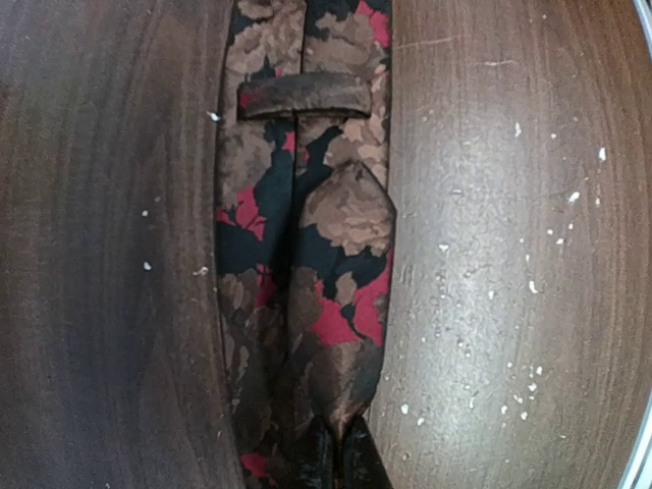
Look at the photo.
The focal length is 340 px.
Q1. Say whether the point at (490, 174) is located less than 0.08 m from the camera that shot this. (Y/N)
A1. N

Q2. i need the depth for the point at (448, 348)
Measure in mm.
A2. 131 mm

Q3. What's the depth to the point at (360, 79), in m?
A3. 0.110 m

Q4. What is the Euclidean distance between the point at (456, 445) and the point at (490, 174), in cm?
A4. 12.0 cm

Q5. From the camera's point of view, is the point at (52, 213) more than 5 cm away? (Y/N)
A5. Y

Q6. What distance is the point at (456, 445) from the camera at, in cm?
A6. 13.3 cm

